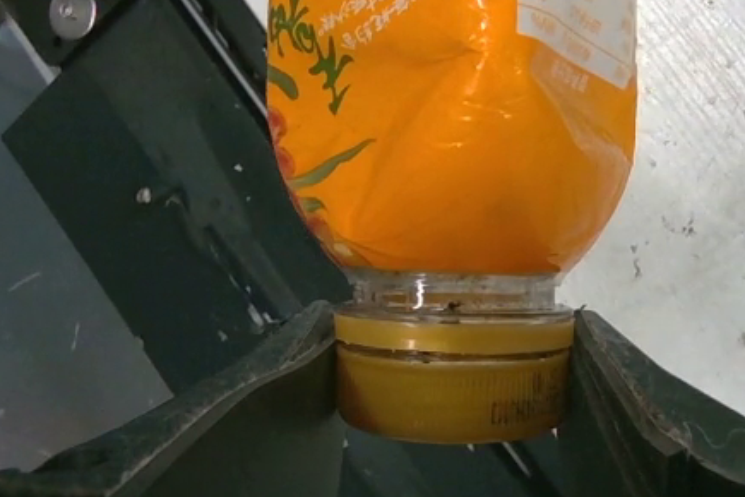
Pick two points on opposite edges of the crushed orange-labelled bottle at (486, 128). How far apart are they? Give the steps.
Actual size ≈ 6.0 cm
Edge pixels: (270, 127), (632, 129)
Size in pixels = √((632 - 270)² + (129 - 127)²) = 362 px
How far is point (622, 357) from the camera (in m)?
0.11
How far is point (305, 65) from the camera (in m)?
0.12
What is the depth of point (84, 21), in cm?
39.8
